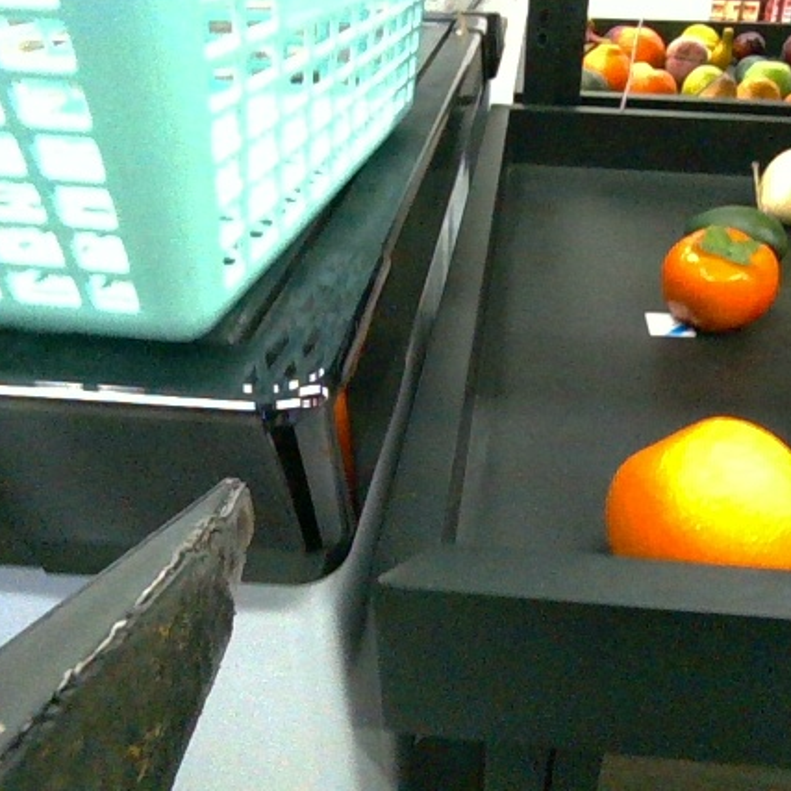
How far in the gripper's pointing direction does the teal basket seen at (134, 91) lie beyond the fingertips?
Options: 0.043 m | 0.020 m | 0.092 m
0.092 m
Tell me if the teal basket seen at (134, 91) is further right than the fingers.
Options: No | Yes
No
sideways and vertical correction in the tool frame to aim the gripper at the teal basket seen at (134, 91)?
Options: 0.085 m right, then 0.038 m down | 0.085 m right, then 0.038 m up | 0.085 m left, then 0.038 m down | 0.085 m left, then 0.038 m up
0.085 m left, then 0.038 m up
